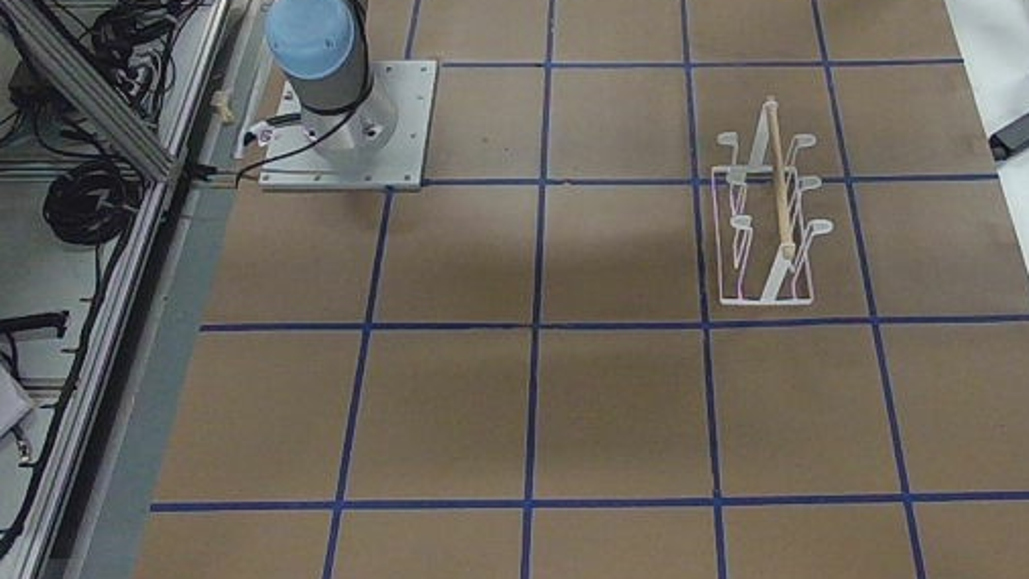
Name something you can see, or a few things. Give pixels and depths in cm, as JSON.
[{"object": "black power adapter", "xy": [1005, 143], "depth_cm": 127.6}]
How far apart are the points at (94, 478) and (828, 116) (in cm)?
181.4
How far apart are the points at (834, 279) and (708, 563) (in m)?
0.431
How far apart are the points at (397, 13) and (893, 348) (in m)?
1.011
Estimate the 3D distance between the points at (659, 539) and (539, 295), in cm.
36.6
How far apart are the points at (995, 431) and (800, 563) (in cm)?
31.6
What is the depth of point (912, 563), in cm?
90.7
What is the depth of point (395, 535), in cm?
92.9
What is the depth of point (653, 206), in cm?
115.8
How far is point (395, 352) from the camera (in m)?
1.048
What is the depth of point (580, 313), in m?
1.074
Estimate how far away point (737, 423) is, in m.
0.997
